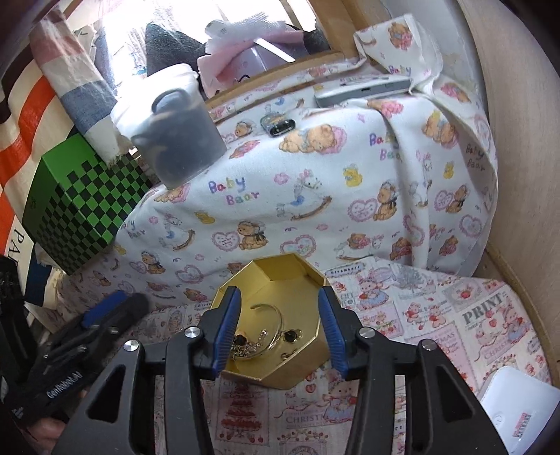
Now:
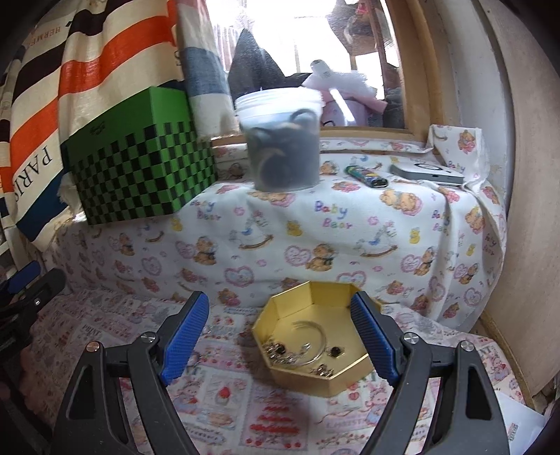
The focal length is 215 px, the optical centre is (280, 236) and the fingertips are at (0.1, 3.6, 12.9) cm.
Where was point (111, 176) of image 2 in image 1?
[59, 234]
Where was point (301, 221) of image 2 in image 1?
[205, 208]
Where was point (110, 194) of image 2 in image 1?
[66, 247]
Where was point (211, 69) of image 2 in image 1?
[89, 100]
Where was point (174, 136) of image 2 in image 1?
[82, 179]
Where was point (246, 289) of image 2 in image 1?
[203, 284]
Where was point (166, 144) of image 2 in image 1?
[77, 191]
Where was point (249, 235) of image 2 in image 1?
[174, 236]
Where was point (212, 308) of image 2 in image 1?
[186, 308]
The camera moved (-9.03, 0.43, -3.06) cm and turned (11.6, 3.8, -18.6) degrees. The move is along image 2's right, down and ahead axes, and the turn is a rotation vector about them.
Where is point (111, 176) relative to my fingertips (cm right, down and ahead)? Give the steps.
In image 1: (59, 234)
Lens distortion: too large to triangulate
Estimated depth: about 17.9 cm
Right of the camera: about -18.9 cm
Down from the camera: about -6.7 cm
Offset = (right, down, depth) - fingertips = (-18.9, -6.7, 17.9) - (0.1, 3.6, 12.9) = (-19.0, -10.3, 5.0) cm
Would closing now pinch that exact spot? no
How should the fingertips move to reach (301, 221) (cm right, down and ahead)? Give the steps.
In image 1: (205, 208)
Lens distortion: small
Corrected for the turn = (205, 208) rotated by (-11.6, -3.8, 18.6) degrees = (196, 226)
Parallax in x = 196 - 301 = -105 px
Pixels from centre = 196 - 280 = -84 px
Depth = (focal length * move right - pixels from centre * move ahead) / parallax = (215 * (-9.03) - (-84) * (-3.06)) / (-105) = (-1941.45 - 257.04) / (-105) = -2198.49 / (-105) = 20.9 cm
Right of the camera = (x - centre x) * depth / focal length = (301 - 280) * 20.9 / 215 = 2.0 cm
Down from the camera = (y - centre y) * depth / focal length = (221 - 236) * 20.9 / 215 = -1.5 cm
Offset = (right, down, depth) - fingertips = (2.0, -1.5, 20.9) - (0.1, 3.6, 12.9) = (1.9, -5.1, 8.0) cm
Would closing now pinch that exact spot? no
